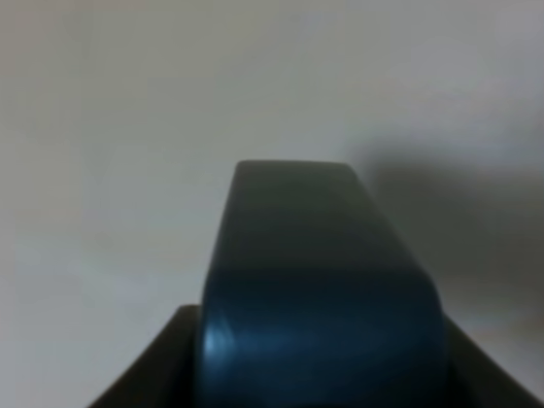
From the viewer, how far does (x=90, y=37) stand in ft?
0.865

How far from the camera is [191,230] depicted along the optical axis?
0.265 m

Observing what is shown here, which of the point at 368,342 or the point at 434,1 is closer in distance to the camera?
the point at 368,342

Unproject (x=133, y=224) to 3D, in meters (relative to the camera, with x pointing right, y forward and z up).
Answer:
(-0.058, 0.265, -0.008)

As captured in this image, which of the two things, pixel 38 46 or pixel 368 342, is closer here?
pixel 368 342

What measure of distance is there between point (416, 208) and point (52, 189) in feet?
0.503

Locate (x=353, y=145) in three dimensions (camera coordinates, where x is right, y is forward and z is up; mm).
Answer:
(35, 264, 25)

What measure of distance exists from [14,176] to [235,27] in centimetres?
11.1

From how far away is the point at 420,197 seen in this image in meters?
0.264

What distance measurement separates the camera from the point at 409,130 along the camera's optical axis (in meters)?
0.264

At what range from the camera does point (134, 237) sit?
265 mm

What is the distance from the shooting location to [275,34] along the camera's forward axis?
26.3 cm

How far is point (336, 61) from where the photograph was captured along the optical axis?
0.864 ft

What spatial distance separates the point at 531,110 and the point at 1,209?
224mm

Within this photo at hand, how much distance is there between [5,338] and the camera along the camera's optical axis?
0.874ft

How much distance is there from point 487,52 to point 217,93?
4.51 inches

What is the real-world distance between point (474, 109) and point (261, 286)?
0.196m

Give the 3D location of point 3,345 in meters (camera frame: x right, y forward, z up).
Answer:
(-0.112, 0.267, -0.059)

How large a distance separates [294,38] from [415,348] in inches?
7.64

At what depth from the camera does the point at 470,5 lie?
0.262 meters

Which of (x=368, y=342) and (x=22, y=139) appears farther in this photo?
(x=22, y=139)
